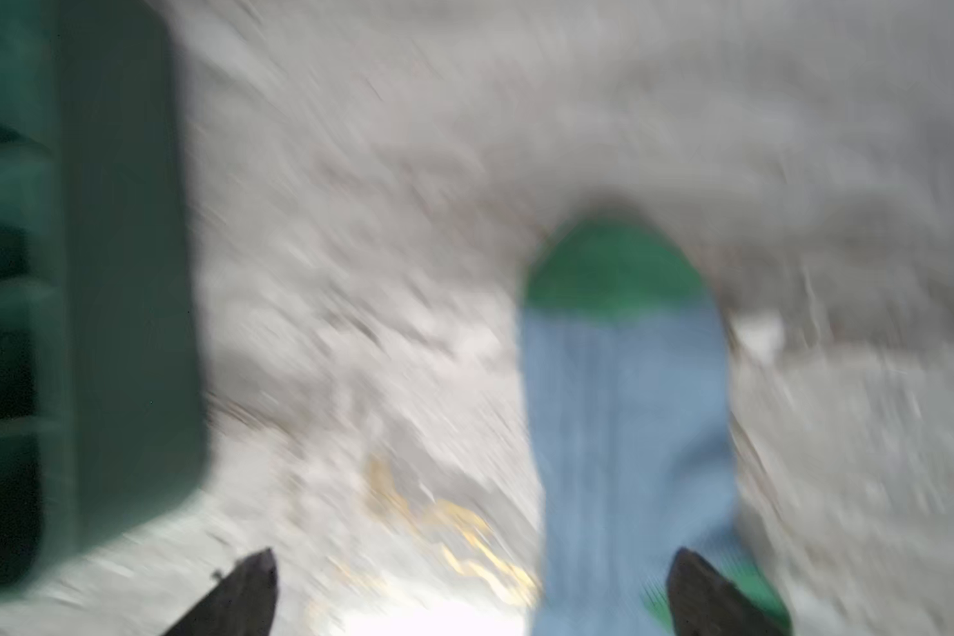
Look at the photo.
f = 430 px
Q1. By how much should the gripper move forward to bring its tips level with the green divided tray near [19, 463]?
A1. 13 centimeters.

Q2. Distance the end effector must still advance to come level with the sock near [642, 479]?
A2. The sock near [642, 479] is 9 centimeters ahead.

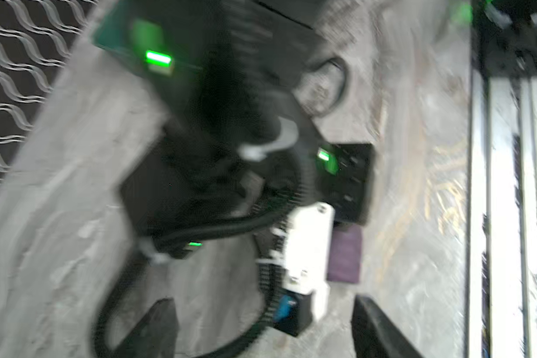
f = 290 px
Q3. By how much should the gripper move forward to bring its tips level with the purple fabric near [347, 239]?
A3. 17 centimeters.

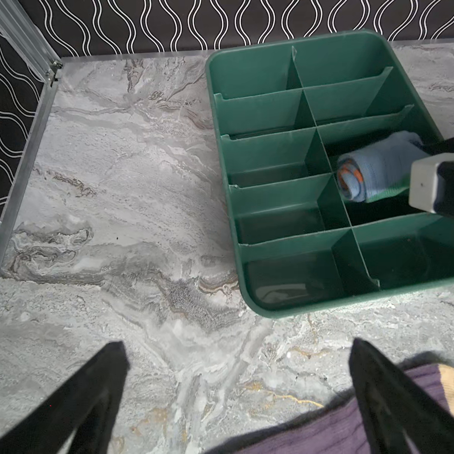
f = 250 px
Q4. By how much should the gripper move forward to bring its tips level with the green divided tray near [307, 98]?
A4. 27 centimeters.

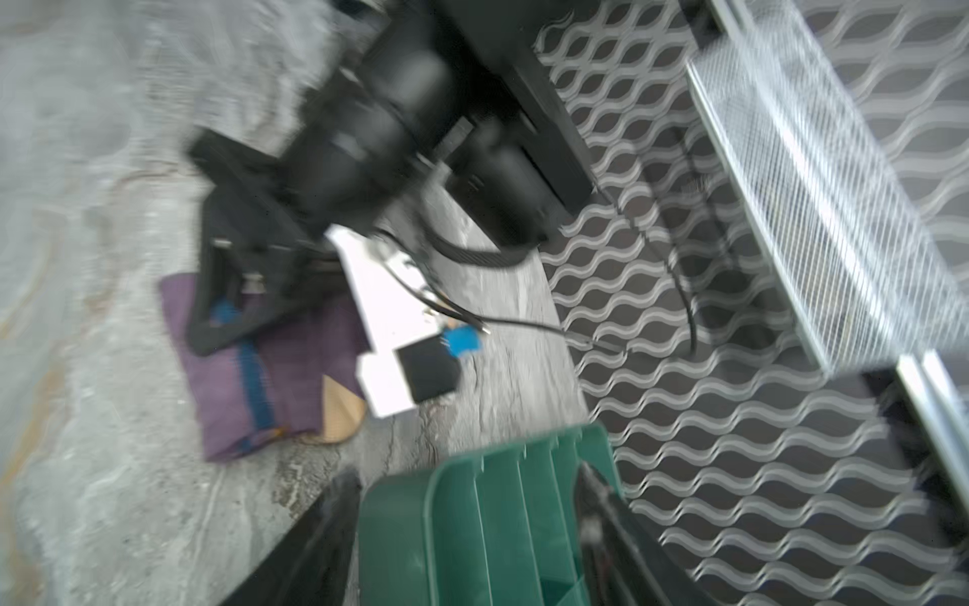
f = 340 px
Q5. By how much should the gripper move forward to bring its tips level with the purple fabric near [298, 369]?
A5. 12 centimeters.

